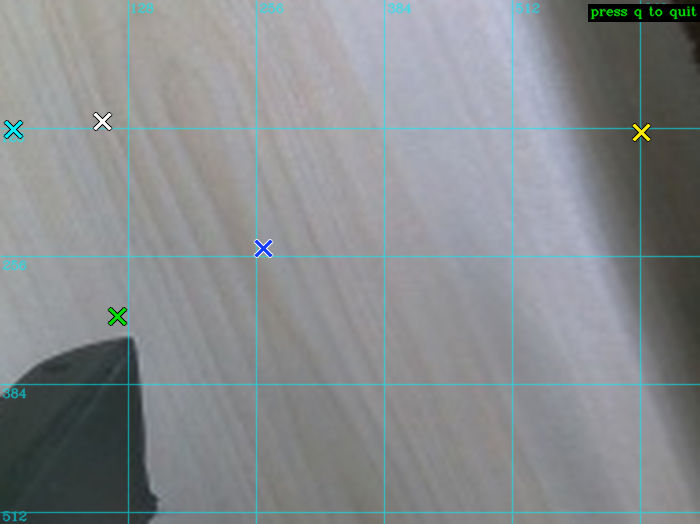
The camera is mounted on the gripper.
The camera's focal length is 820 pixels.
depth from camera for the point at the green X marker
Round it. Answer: 18 cm, roughly.
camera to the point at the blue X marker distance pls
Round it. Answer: 18 cm or so.
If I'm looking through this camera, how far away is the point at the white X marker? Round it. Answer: Roughly 18 cm from the viewpoint.
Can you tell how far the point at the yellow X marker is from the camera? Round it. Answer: Estimated at 17 cm.
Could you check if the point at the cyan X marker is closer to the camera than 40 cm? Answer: yes
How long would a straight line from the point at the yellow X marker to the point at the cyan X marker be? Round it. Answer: About 13 cm.
